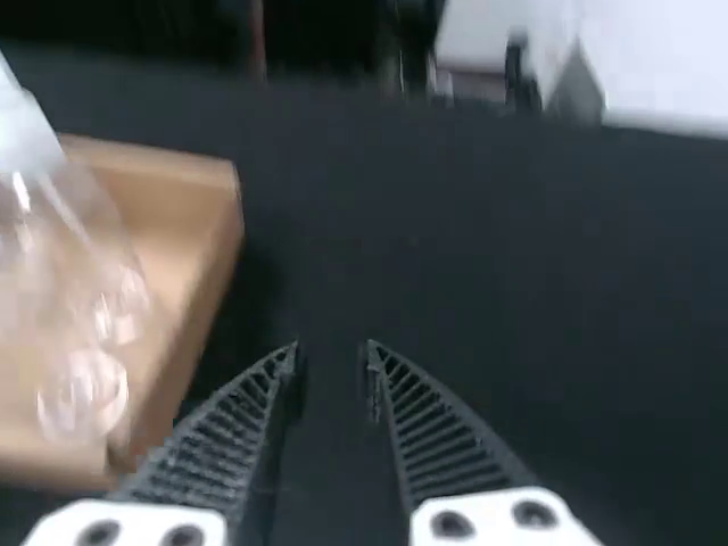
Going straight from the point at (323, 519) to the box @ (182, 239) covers 164 millimetres.
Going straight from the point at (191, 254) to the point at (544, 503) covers 242 millimetres.
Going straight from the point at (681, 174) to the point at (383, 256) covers 209 millimetres.
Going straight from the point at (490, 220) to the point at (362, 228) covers 76 millimetres.
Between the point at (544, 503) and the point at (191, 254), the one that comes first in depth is the point at (544, 503).
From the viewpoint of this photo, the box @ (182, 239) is 287 millimetres away.
